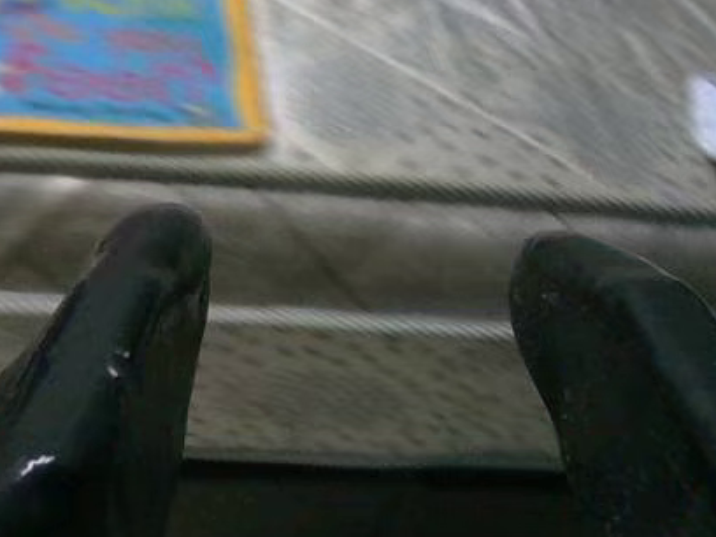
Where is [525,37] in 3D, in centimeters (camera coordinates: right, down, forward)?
(11.3, -15.6, 47.7)

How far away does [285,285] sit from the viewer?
1.157ft

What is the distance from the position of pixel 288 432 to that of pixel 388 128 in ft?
0.633

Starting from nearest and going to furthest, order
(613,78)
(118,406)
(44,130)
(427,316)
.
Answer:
1. (118,406)
2. (44,130)
3. (427,316)
4. (613,78)

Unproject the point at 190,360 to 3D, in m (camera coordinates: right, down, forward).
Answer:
(-0.022, 0.012, 0.091)

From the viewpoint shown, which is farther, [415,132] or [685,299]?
[415,132]

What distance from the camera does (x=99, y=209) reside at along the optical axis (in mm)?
327

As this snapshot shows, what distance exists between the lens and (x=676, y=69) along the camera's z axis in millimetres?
479

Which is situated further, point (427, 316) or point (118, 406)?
point (427, 316)

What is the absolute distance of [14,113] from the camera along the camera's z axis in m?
0.323

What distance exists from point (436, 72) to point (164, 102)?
16.7 cm

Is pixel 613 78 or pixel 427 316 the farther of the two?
pixel 613 78

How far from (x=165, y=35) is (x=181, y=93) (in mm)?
56

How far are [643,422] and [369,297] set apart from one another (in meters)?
0.291

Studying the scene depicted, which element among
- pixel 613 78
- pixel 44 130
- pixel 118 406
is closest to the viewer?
pixel 118 406

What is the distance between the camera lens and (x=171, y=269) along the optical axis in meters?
0.080

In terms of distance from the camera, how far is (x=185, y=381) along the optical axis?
0.089m

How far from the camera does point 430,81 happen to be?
42.1 cm

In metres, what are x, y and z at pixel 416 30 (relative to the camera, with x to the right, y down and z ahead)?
(0.038, -0.156, 0.461)

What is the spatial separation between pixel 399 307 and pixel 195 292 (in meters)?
0.278

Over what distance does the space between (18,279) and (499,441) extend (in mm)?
301

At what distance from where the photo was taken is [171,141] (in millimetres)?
337

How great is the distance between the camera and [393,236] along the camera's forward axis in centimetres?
34.9
